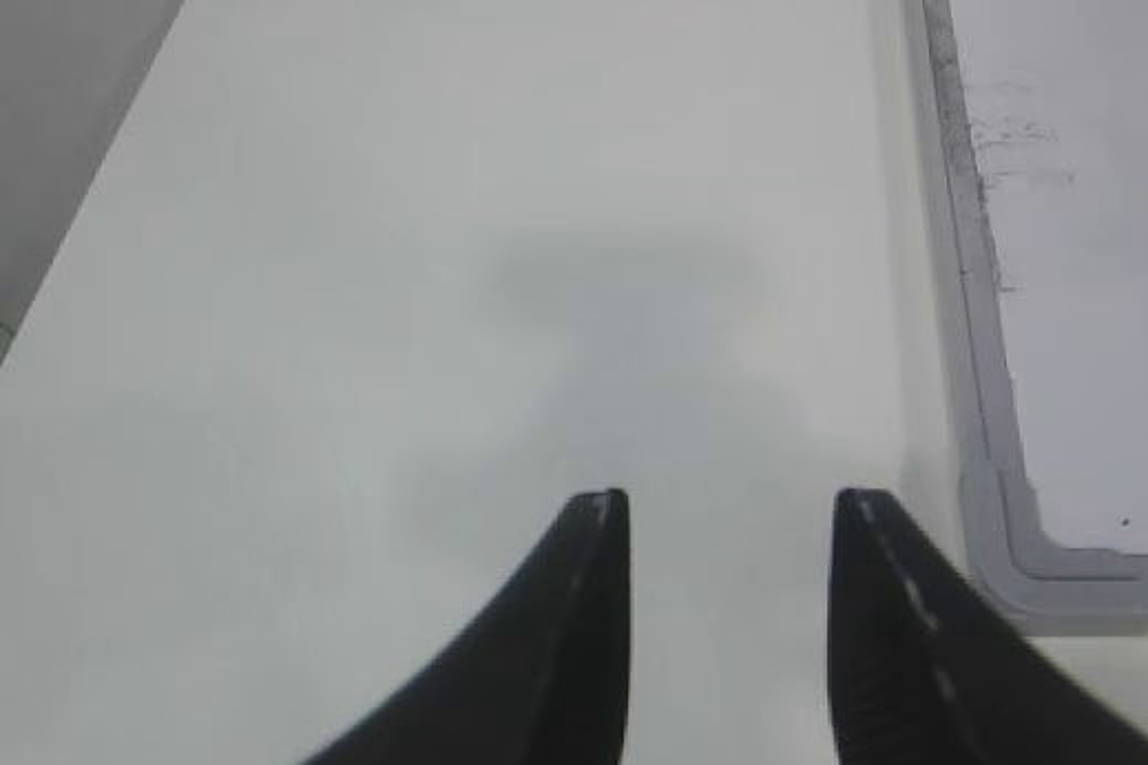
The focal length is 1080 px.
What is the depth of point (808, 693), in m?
0.298
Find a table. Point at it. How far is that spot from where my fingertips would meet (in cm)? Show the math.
Where the fingertips would meet: at (732, 603), depth ≈ 12.0 cm
Table: at (487, 186), depth ≈ 43.9 cm
Forward = object depth − fingertip depth = 43.9 − 12.0 = 31.9 cm
Right of the fingertips ≈ -9.1 cm
Down from the fingertips ≈ -7.4 cm
Straight-line distance = √(forward² + right² + down²) = √(31.9² + (-9.1)² + (-7.4)²) = 34.0 cm
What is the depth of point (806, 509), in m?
0.334
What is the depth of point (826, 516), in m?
0.332
